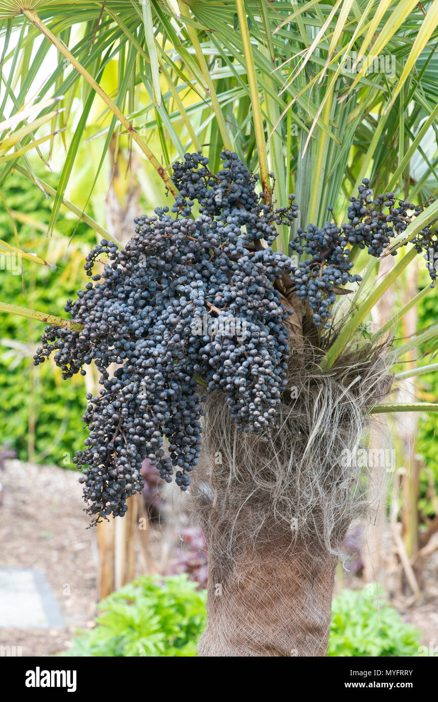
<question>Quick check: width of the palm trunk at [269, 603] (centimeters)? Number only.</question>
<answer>20.5</answer>
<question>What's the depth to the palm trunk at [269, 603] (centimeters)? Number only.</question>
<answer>111.1</answer>
